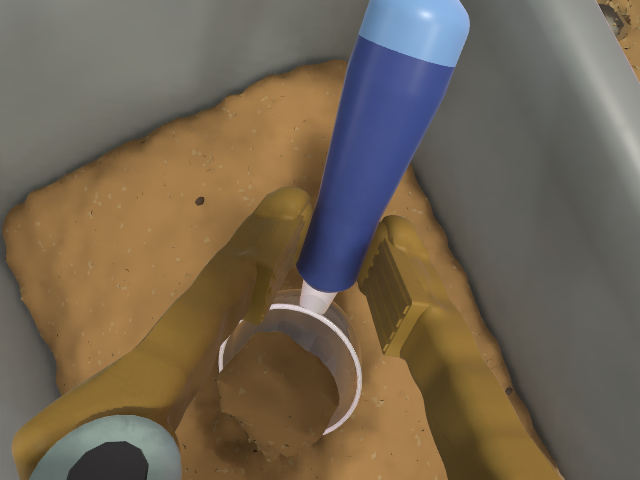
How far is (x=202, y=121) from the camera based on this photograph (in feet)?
0.789

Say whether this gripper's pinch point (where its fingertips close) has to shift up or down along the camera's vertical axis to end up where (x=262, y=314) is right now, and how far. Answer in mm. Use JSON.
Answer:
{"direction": "down", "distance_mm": 21}

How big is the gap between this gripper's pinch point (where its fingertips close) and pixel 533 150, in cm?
8.6

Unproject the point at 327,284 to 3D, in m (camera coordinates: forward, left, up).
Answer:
(0.128, -0.002, -0.015)

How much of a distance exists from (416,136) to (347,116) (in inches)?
0.74

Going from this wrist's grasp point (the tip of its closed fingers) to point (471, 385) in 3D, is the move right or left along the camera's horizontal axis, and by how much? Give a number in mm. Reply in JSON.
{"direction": "right", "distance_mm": 27}

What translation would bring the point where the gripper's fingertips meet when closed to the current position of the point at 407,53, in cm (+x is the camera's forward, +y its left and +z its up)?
(-4.8, -1.4, 4.2)

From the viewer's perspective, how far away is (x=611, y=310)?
14.6 centimetres

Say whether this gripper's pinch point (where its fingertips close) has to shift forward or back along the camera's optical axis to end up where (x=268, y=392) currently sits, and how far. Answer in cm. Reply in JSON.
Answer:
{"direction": "forward", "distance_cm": 4.8}

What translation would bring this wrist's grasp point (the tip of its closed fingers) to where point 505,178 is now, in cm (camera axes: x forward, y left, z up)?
(3.5, -7.6, 2.7)

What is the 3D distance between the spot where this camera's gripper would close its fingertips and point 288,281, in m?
0.100

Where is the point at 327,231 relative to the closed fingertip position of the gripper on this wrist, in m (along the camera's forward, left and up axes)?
(-0.017, 0.003, 0.002)

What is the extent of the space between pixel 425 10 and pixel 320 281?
3.16 inches

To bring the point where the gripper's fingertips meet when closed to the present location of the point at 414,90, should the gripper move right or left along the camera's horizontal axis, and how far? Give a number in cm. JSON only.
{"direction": "right", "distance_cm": 1.7}

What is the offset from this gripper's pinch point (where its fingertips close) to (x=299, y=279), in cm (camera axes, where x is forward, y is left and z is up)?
(9.4, 1.8, -2.4)

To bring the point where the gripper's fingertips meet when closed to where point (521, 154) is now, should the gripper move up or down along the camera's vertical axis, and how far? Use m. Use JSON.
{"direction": "up", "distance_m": 0.034}

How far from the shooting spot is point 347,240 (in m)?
0.119

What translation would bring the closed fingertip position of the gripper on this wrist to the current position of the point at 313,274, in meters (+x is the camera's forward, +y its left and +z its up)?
(-0.008, 0.008, -0.012)

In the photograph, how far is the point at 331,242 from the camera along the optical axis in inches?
4.71
